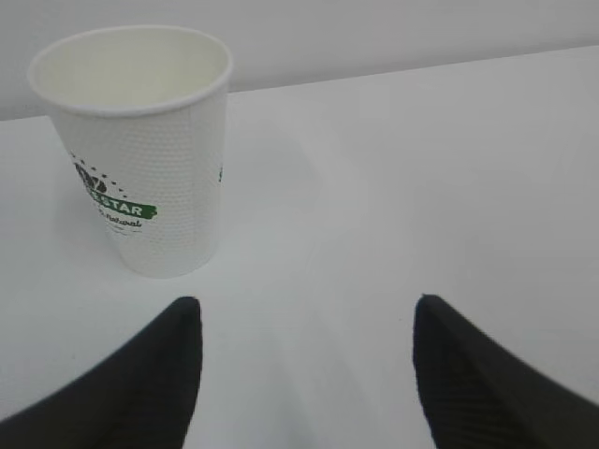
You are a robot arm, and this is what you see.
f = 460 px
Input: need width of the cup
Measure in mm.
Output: 76 mm
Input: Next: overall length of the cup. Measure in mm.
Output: 115 mm
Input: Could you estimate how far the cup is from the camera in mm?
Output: 193 mm
